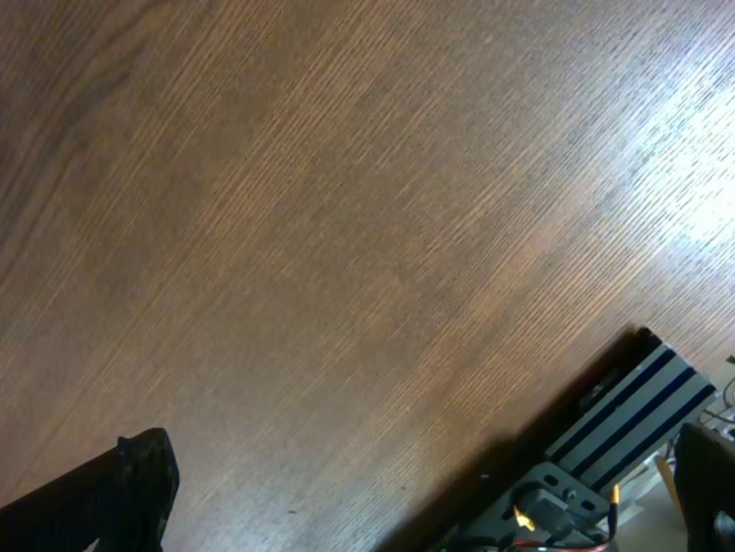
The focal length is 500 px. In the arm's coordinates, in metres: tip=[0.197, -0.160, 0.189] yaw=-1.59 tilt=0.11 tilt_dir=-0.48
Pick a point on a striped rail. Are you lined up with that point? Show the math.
Striped rail: pixel (633, 405)
Where the gripper would land: (398, 221)
Error right in the image ≈ 0.142 m
Error up in the image ≈ -0.108 m
Image right, in the arm's axes = (cos(yaw), sin(yaw)) = (cos(-1.59), sin(-1.59)) = (-0.019, -1.000)
Image up, in the arm's axes = (-sin(yaw), cos(yaw)) = (1.000, -0.019)
Move = error right * image right + error up * image up = 0.142 * (-0.019, -1.000) + (-0.108) * (1.000, -0.019) = (-0.111, -0.140) m
Goal = tip + move = (0.197, -0.160) + (-0.111, -0.140) = (0.086, -0.300) m
Distance to move = sqrt((-0.111)^2 + (-0.140)^2) = 0.179 m
Lined up (within 0.02 m)? 0.179 >= 0.02, so no
